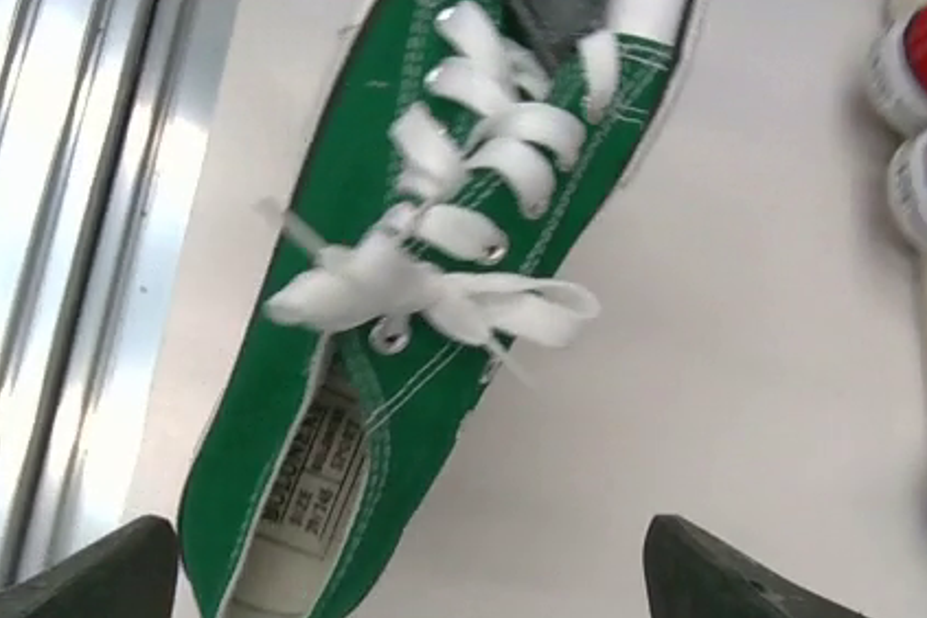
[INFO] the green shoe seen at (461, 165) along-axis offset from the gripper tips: 0.107 meters
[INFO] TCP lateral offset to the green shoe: right by 0.012 meters
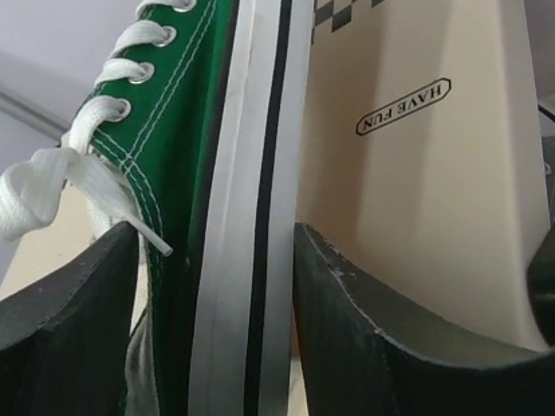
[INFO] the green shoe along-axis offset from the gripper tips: 0.018 meters
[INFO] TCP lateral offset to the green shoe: left by 0.009 meters
